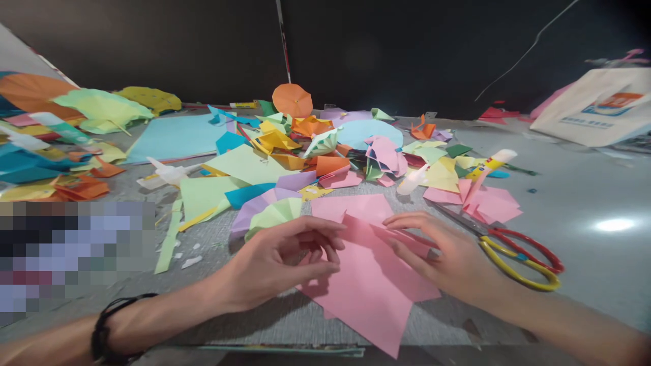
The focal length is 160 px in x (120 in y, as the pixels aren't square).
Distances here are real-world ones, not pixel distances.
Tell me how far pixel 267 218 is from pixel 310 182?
144mm

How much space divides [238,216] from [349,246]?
0.19m

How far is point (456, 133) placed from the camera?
612mm

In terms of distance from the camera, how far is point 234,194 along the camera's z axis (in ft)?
0.94

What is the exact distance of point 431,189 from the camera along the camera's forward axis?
36.5 cm

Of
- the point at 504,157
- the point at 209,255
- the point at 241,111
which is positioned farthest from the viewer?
the point at 241,111

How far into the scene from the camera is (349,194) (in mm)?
335

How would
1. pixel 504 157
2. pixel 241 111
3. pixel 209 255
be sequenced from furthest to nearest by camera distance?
pixel 241 111
pixel 504 157
pixel 209 255

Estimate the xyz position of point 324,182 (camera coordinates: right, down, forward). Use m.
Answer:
(-0.019, 0.004, 0.351)

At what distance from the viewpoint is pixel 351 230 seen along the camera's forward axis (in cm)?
27.1

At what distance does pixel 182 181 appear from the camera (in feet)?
0.91

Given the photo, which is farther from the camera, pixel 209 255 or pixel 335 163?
pixel 335 163

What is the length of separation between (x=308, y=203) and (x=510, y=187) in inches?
19.27

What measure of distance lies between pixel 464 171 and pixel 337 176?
34.0cm

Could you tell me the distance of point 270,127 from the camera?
449 millimetres

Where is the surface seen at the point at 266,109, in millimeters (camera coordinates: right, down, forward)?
(-219, -308, 537)

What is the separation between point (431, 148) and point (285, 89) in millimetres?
536

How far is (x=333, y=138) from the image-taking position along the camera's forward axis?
35.0cm

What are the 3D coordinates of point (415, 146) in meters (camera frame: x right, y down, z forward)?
(0.257, -0.145, 0.517)

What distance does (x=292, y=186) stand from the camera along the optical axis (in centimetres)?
31.7

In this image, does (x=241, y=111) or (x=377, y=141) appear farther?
(x=241, y=111)

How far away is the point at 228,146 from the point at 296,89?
1.284ft
